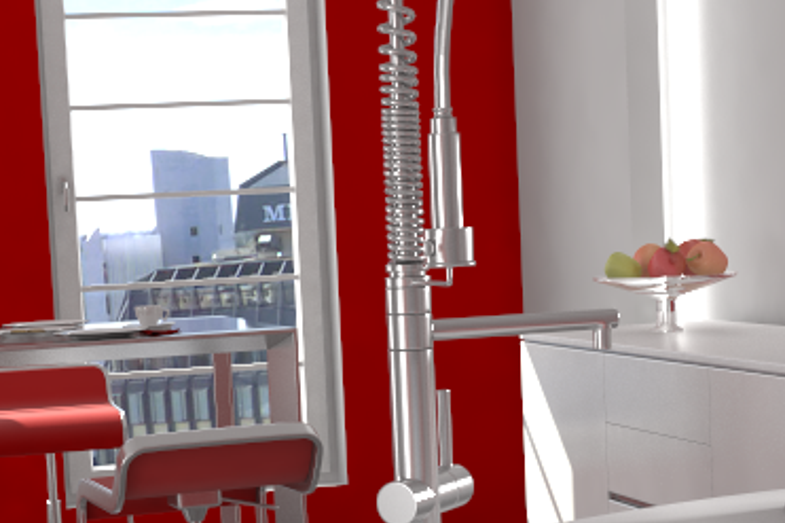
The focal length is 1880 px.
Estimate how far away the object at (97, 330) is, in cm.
419.6
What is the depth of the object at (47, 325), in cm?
468.2
